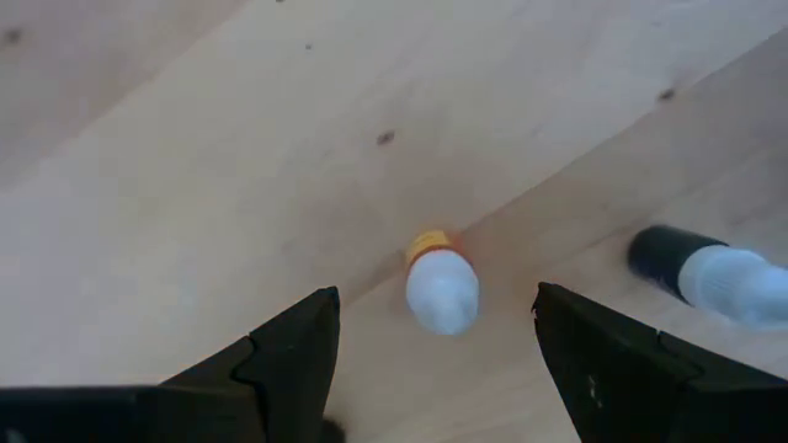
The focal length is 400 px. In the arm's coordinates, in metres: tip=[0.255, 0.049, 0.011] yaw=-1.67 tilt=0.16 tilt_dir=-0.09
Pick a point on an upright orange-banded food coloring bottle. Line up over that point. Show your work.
Upright orange-banded food coloring bottle: pixel (438, 286)
Going straight down, the gripper lands at: (434, 294)
Gap right in the image ≈ -0.001 m
Gap up in the image ≈ 0.011 m
Image right, in the arm's axes = (cos(yaw), sin(yaw)) = (cos(-1.67), sin(-1.67)) = (-0.099, -0.995)
Image up, in the arm's axes = (-sin(yaw), cos(yaw)) = (0.995, -0.099)
Move = gap right × image right + gap up × image up = -0.001 × (-0.099, -0.995) + 0.011 × (0.995, -0.099) = (0.011, 0.000) m
Target = tip + move = (0.255, 0.049) + (0.011, 0.000) = (0.266, 0.049) m
Length of the move = √(0.011² + 0.000²) = 0.011 m
Lined up already (within 0.02 m)? 0.011 < 0.02, so yes
